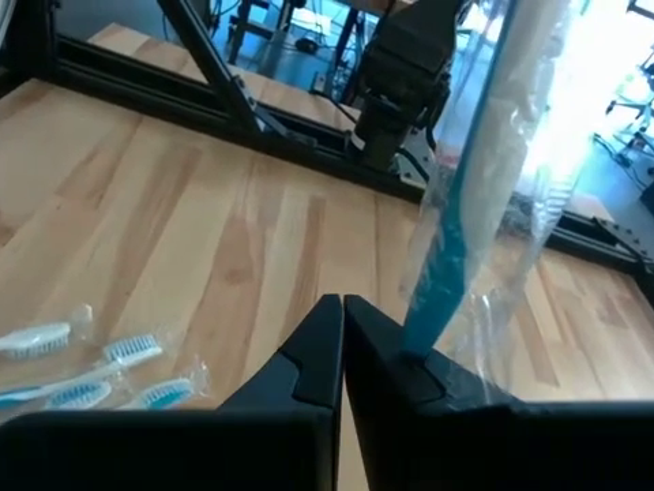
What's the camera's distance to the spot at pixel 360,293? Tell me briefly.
The z-distance from the camera to the spot at pixel 360,293 is 15 inches.
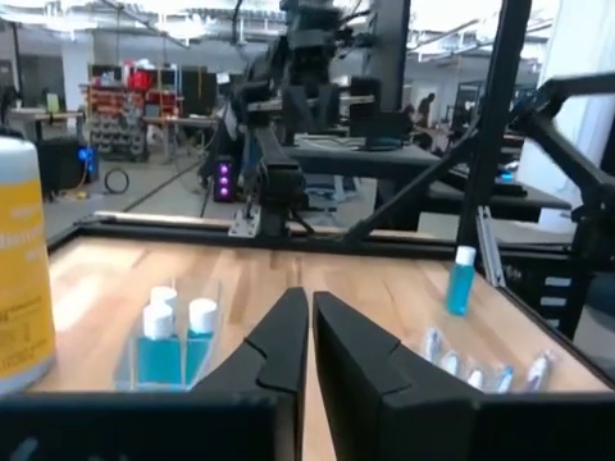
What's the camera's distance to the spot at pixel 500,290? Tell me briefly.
The z-distance from the camera to the spot at pixel 500,290 is 27 inches.
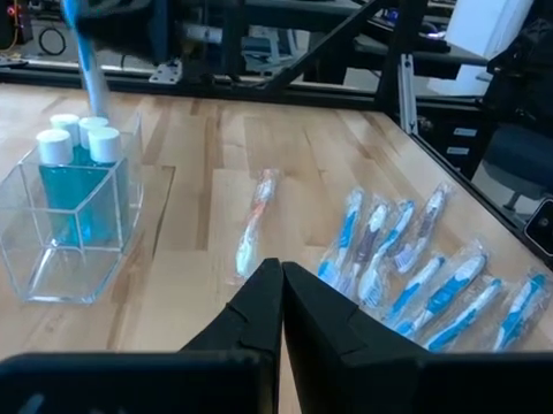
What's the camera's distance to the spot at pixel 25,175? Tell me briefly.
The z-distance from the camera to the spot at pixel 25,175 is 10 inches.
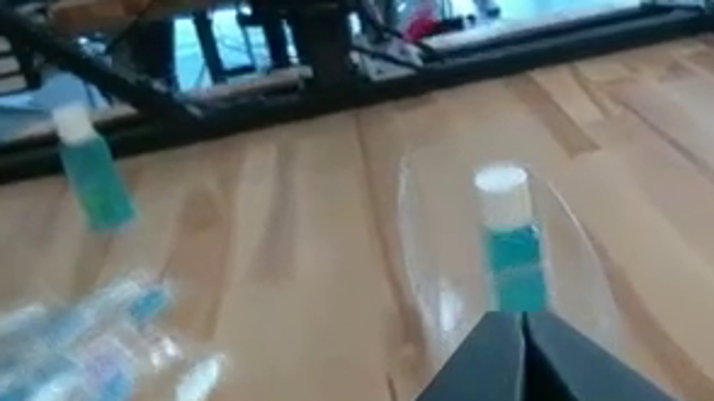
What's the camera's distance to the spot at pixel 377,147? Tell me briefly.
The z-distance from the camera to the spot at pixel 377,147 is 25 inches.
